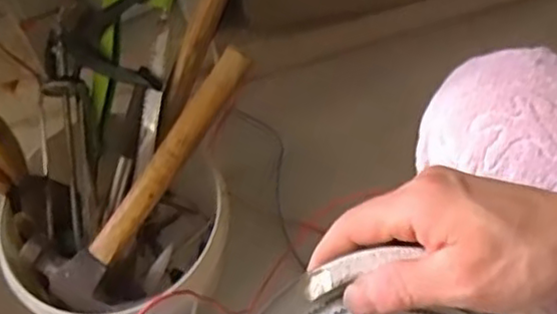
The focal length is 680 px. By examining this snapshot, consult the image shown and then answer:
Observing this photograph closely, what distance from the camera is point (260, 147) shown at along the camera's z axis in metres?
0.894

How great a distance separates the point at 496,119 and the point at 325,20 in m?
0.565

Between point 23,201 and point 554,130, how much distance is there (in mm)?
537

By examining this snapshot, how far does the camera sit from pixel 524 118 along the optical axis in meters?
0.386

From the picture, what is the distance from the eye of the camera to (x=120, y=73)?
2.212 feet

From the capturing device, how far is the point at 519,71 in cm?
40.4

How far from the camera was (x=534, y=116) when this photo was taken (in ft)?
1.263

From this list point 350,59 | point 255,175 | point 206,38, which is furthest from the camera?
point 350,59

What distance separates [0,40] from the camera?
2.816ft

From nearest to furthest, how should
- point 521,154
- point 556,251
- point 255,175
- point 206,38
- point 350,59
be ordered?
1. point 556,251
2. point 521,154
3. point 206,38
4. point 255,175
5. point 350,59

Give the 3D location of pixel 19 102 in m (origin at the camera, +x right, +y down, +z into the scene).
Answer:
(-0.343, -0.072, 0.895)

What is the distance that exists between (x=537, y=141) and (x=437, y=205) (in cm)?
9.5

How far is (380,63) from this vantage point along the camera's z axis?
0.986 metres

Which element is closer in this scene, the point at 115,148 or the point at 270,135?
the point at 115,148

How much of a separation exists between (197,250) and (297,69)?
0.303 metres

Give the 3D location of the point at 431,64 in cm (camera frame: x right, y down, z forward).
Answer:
(22.8, -13.8, 100.3)

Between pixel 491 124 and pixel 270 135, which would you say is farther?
pixel 270 135

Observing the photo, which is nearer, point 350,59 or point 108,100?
point 108,100

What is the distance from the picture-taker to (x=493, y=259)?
31.2cm

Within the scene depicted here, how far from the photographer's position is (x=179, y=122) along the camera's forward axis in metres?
0.659

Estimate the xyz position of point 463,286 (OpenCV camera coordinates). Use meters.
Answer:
(0.086, 0.060, 0.315)

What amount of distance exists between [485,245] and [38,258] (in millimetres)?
502

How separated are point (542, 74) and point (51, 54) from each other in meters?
0.535
